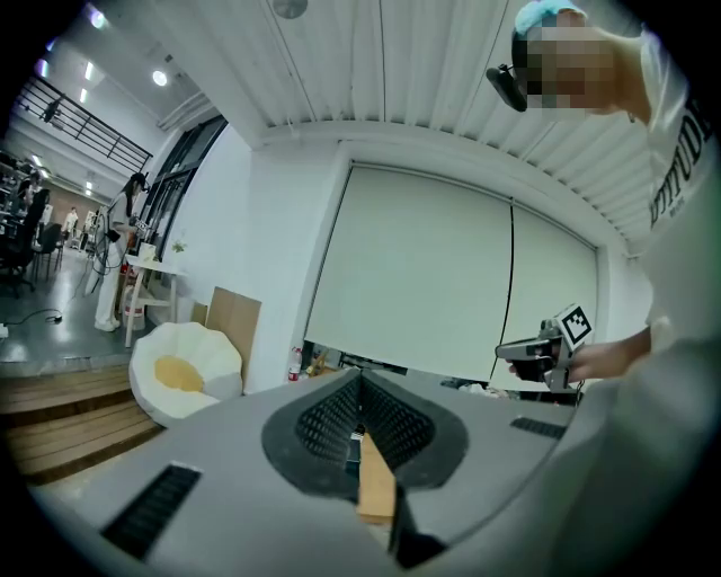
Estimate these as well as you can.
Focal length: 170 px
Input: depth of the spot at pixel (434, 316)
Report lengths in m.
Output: 1.40 m
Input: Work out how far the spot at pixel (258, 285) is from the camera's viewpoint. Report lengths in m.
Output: 1.37 m
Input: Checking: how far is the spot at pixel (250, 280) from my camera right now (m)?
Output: 1.38 m
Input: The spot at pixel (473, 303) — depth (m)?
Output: 1.36 m
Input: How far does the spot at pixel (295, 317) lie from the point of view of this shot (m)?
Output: 1.30 m
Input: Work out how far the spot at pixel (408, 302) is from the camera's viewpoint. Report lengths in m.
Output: 1.43 m
